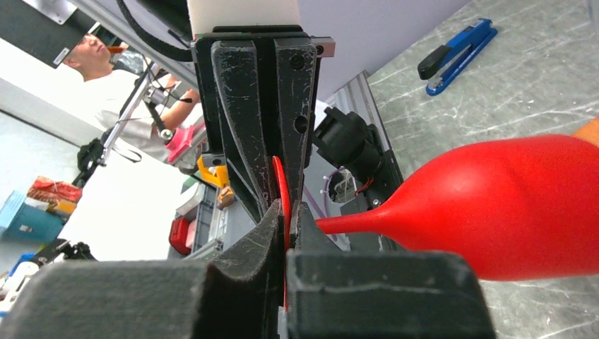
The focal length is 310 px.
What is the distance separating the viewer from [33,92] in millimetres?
2571

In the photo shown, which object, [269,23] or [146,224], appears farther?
[146,224]

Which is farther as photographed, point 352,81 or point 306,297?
point 352,81

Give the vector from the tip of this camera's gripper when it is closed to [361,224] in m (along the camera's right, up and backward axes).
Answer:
(0.035, -0.011, -0.012)

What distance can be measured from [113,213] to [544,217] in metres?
2.827

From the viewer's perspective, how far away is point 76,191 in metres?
2.369

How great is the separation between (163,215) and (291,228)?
2.897 m

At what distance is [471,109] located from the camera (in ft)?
1.616

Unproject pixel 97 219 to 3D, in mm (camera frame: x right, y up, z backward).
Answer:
(-1584, -396, -2313)

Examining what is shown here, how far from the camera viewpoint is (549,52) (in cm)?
44.9

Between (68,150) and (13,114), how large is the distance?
48.4cm

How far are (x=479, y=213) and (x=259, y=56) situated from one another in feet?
0.436

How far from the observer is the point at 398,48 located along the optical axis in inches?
28.00

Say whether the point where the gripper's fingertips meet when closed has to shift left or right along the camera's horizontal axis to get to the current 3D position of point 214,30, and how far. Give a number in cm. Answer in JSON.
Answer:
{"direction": "left", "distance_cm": 4.2}

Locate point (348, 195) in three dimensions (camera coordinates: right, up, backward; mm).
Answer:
(83, -53, -582)

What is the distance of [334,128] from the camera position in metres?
0.481

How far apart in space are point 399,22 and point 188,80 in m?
0.488

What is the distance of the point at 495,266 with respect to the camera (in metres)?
0.147

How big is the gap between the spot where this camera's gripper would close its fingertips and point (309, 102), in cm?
5.9

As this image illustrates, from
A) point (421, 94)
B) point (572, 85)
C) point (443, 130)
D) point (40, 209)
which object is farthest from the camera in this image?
point (40, 209)

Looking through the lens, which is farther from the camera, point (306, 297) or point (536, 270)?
point (536, 270)

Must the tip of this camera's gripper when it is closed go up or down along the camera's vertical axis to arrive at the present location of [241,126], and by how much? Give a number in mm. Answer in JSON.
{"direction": "up", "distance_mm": 41}

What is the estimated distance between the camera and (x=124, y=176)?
265.0cm

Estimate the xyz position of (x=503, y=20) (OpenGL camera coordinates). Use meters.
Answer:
(0.353, 0.261, -0.537)

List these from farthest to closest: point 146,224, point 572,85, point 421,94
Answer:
point 146,224
point 421,94
point 572,85

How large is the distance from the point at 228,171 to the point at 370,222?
0.337 ft

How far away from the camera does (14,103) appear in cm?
255.5
